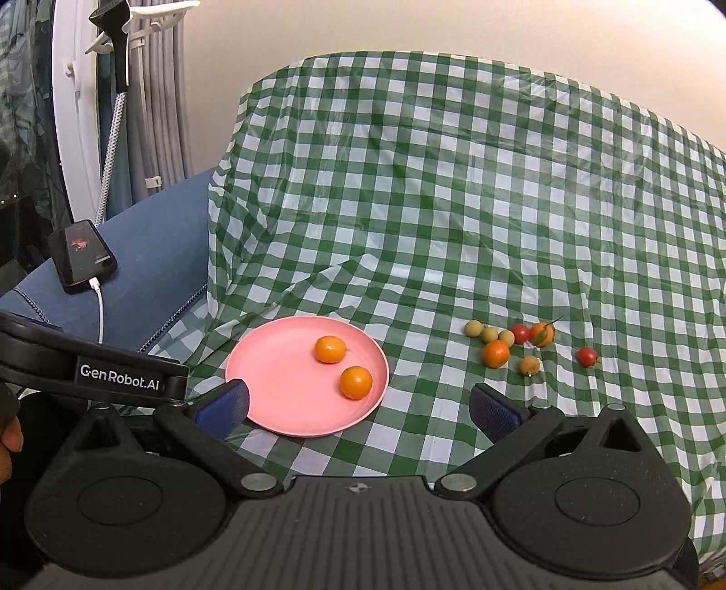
Prompt: For the backrest near (454, 182) and the pink plate near (282, 386), which is farther from the camera?
A: the backrest
B: the pink plate
Response: A: the backrest

Prompt: For the spot at pixel (289, 569) and the spot at pixel (643, 405), which is farther from the camera?
A: the spot at pixel (289, 569)
B: the spot at pixel (643, 405)
Response: B: the spot at pixel (643, 405)

Prompt: For the spot at pixel (506, 373) and the spot at pixel (295, 222), which is farther from the camera?
A: the spot at pixel (295, 222)
B: the spot at pixel (506, 373)
Response: A: the spot at pixel (295, 222)

Prompt: For the spot at pixel (541, 102) and the spot at pixel (164, 51), which is farther from the camera?
A: the spot at pixel (164, 51)
B: the spot at pixel (541, 102)
Response: A: the spot at pixel (164, 51)

Prompt: Camera-to-spot at pixel (240, 242) range?
A: 22.5 inches
B: 31.6 inches
C: 16.0 inches
Response: A: 22.5 inches

Prompt: What is the Euclidean distance between the backrest near (454, 182) and the spot at pixel (295, 222)?
A: 8.0 inches
B: 12.8 inches
Response: B: 12.8 inches

